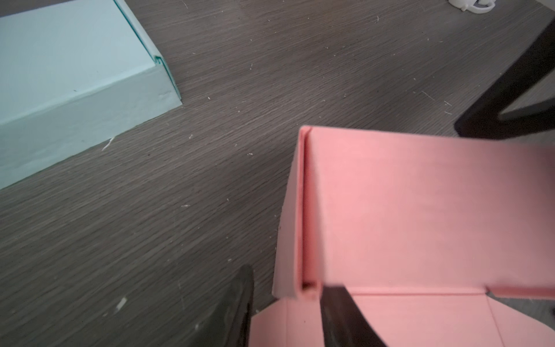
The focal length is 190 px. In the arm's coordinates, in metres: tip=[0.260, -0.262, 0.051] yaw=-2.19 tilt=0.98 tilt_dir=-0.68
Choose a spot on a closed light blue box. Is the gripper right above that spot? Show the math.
Closed light blue box: pixel (60, 75)
Spot straight below the gripper: (278, 278)
Error right in the picture ≈ -0.152 m
Error up in the picture ≈ 0.113 m
Picture right, in the arm's axes = (cos(yaw), sin(yaw)) = (cos(-2.19), sin(-2.19)) = (-0.580, -0.814)
Picture up, in the arm's axes = (-sin(yaw), cos(yaw)) = (0.814, -0.580)
Move = error right × picture right + error up × picture up = -0.152 × (-0.580, -0.814) + 0.113 × (0.814, -0.580) = (0.180, 0.058) m
Target = tip + move = (0.260, -0.262) + (0.180, 0.058) = (0.440, -0.204) m
Length of the move = √(0.180² + 0.058²) = 0.189 m
Lined up (within 0.02 m)? 0.189 ≥ 0.02, so no
